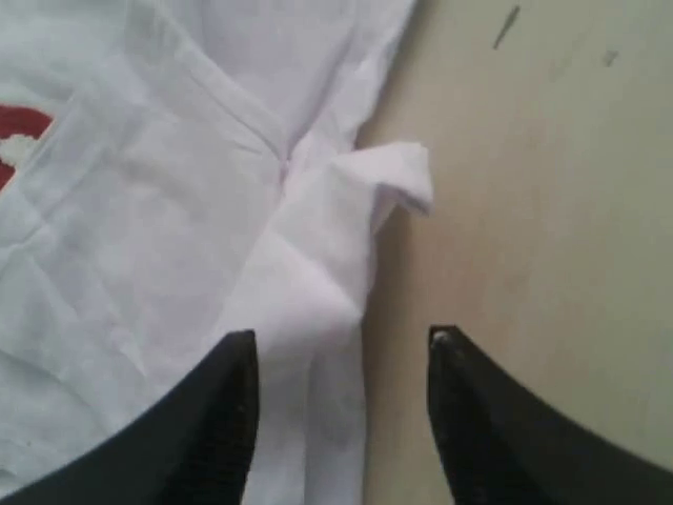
**Question:** In the wrist view, how should the gripper be shifted to sit in line with the red logo at (x=17, y=132) in cm?
**Answer:** Adjust 14.2 cm left and 3.1 cm up.

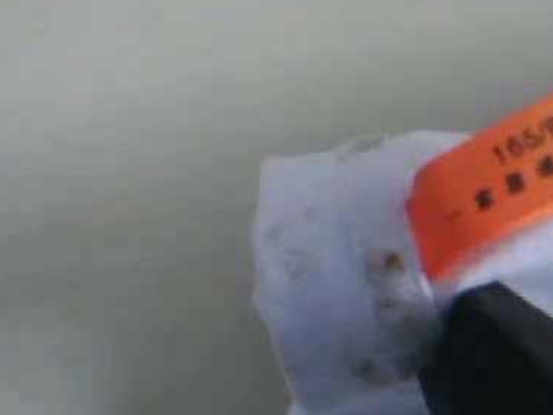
**Question:** In the wrist view, how should the gripper be shifted to sit in line with the orange tag at (x=547, y=170) in cm?
**Answer:** Adjust 4.2 cm right and 3.5 cm up.

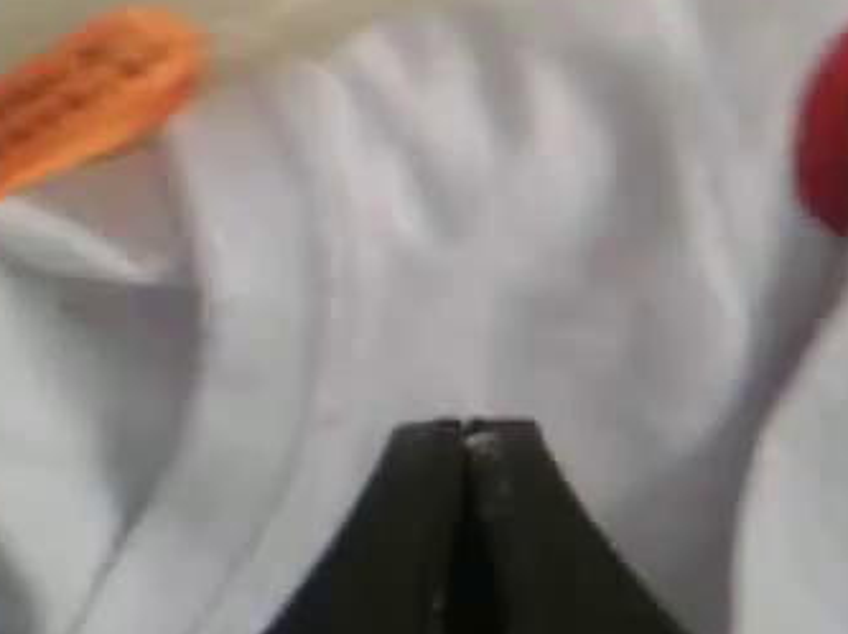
**Question:** In the wrist view, how should the gripper be shifted to sit in line with the small orange neck tag in cm?
**Answer:** Adjust 5.9 cm left and 1.8 cm up.

